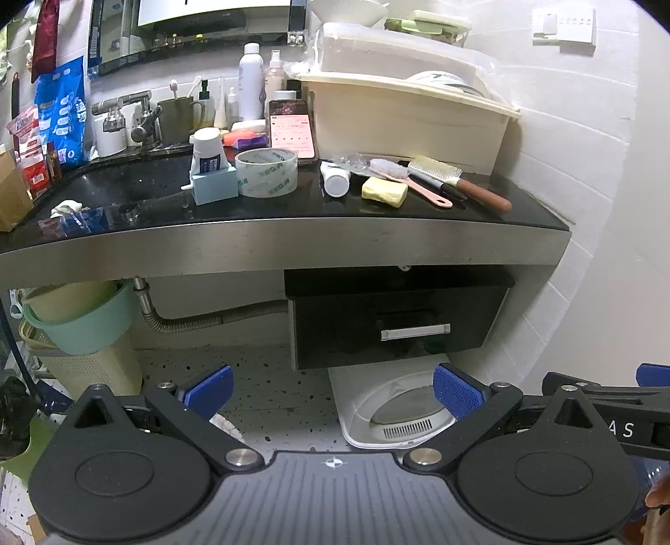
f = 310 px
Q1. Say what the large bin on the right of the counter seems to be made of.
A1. Cream-coloured plastic

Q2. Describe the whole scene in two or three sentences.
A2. A cluttered black washroom counter with a sink holds bottles, a roll of tape, brushes, a phone and a large plastic bin against a white tiled wall. Below it are a black drawer, a drain pipe and some basins and buckets on a speckled floor. Black gripper arms with blue pads reach in from the bottom of the view.

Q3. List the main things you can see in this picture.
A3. There are bottles, a roll of tape, a phone, a yellow block, brushes, a plastic bin, a sink with a tap, a drawer, a pipe and some basins.

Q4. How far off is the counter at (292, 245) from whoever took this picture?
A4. approximately 0.346 metres

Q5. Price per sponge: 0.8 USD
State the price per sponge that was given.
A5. The price given is 0.8 USD per sponge.

